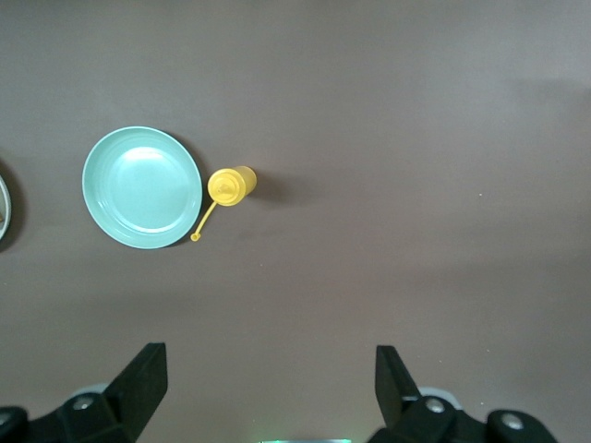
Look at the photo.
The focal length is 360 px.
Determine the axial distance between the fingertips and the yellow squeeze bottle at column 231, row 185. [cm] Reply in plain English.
The gripper's remaining advance to be level with the yellow squeeze bottle at column 231, row 185 is 29.0 cm.
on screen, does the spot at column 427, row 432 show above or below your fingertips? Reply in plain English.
The spot at column 427, row 432 appears below the fingertips in the photo.
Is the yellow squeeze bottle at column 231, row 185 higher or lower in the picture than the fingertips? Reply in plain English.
The yellow squeeze bottle at column 231, row 185 is higher in the picture.
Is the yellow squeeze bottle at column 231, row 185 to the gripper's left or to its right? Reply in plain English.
To line up with the yellow squeeze bottle at column 231, row 185, the gripper must shift left.
